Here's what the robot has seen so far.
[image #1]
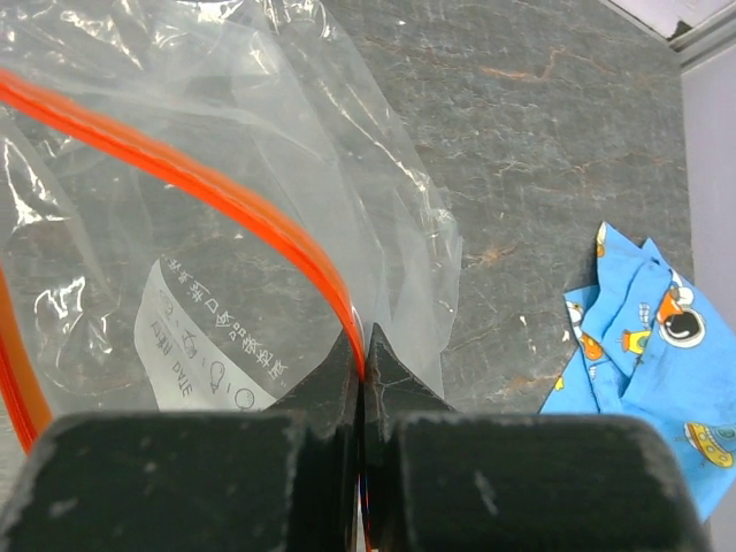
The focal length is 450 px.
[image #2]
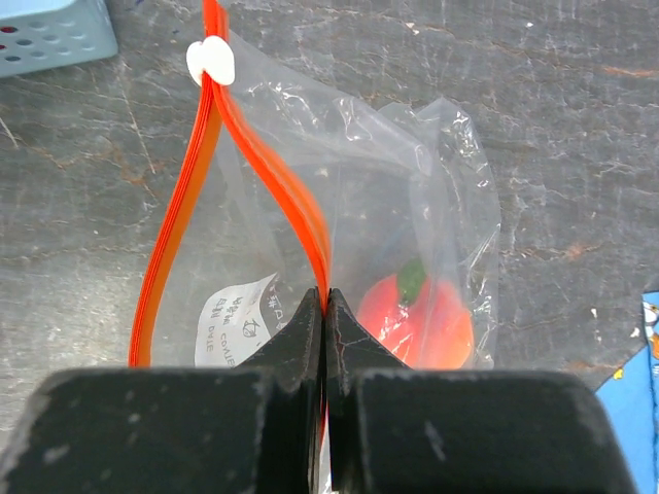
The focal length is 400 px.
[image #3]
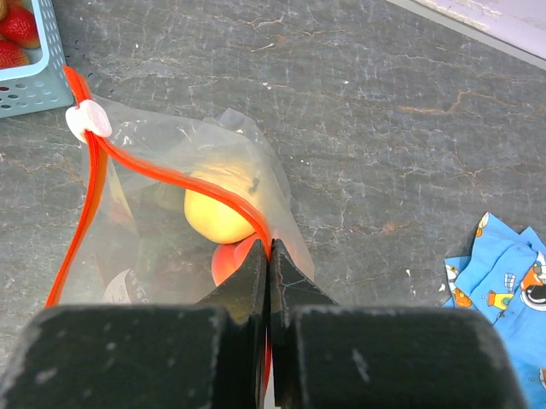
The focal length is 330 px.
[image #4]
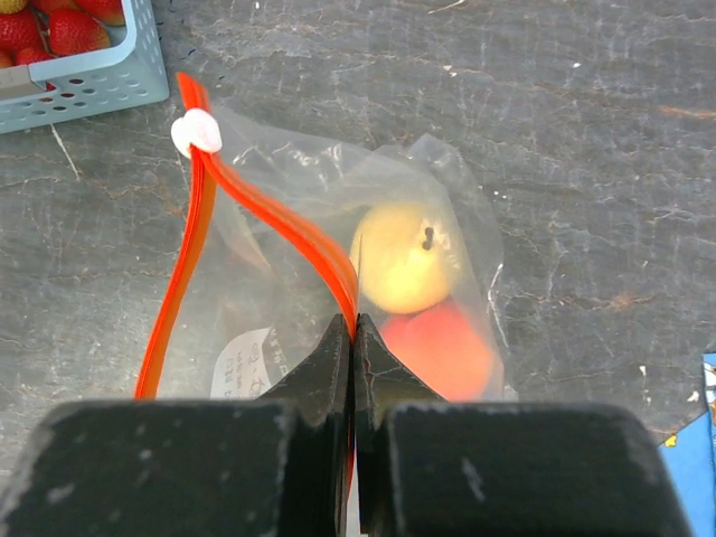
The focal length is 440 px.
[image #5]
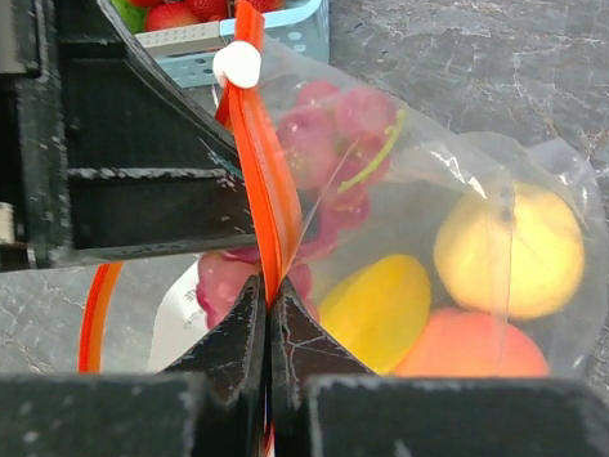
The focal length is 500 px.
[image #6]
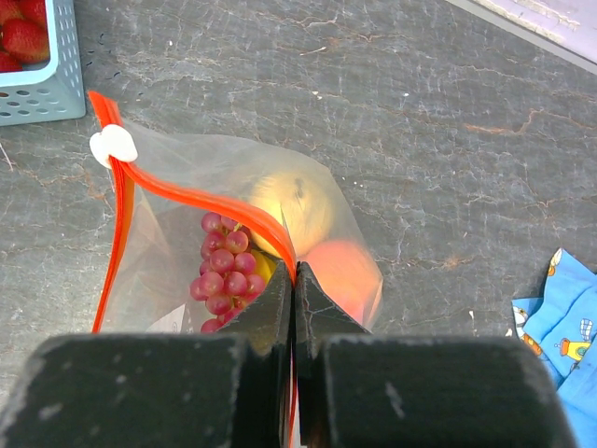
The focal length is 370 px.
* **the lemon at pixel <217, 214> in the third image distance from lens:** 29cm
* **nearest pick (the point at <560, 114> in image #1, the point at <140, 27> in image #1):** the point at <140, 27> in image #1
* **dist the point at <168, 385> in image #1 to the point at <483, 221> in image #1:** 25cm
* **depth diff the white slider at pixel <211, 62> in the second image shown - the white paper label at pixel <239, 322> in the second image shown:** -15cm
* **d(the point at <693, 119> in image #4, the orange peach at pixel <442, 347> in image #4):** 29cm
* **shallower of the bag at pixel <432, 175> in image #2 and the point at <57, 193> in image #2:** the point at <57, 193> in image #2
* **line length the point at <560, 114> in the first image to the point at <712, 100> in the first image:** 26cm
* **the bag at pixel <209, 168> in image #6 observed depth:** 37cm
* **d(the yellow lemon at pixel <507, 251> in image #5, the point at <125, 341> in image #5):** 26cm
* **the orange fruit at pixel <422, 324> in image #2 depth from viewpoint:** 31cm
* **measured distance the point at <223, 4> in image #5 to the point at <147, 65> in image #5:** 27cm
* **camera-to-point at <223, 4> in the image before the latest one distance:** 38cm
